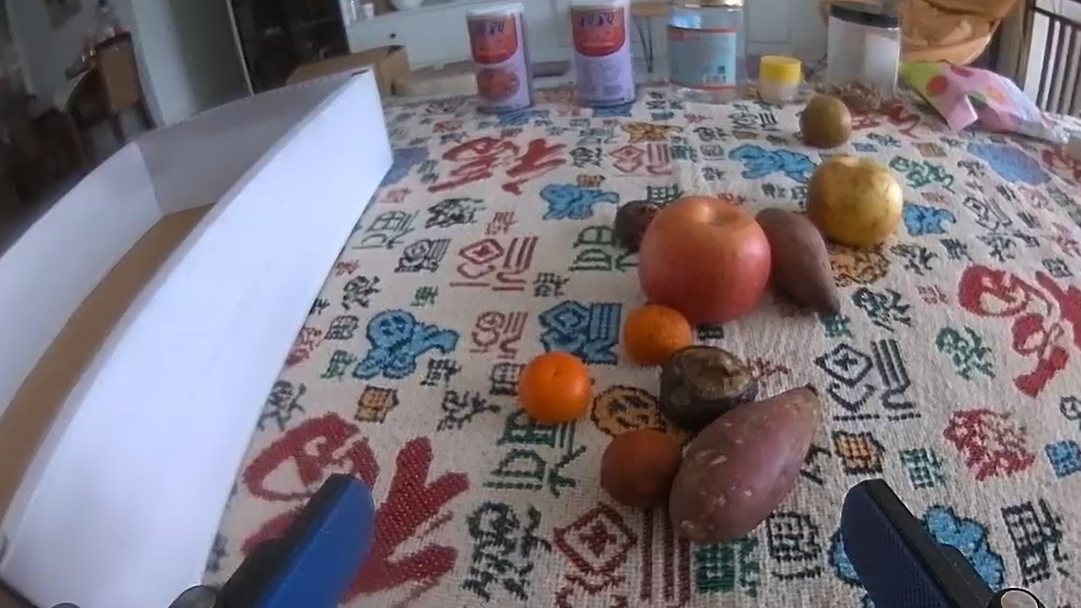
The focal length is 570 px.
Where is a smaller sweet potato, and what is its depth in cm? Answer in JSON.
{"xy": [798, 260], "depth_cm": 28.2}
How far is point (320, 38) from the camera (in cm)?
271.0
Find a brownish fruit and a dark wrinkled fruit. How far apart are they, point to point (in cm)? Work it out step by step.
Brownish fruit: at (642, 467), depth ≈ 19.9 cm
Dark wrinkled fruit: at (706, 387), depth ≈ 22.7 cm
Difference in the image plane ≈ 3.8 cm
Depth difference = 22.7 − 19.9 = 2.8 cm
Straight-line distance = √(difference in the image plane² + depth difference²) = √(3.8² + 2.8²) = 4.7 cm
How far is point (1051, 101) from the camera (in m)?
1.606
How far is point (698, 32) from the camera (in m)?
0.522
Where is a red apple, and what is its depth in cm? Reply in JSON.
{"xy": [704, 260], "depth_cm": 26.1}
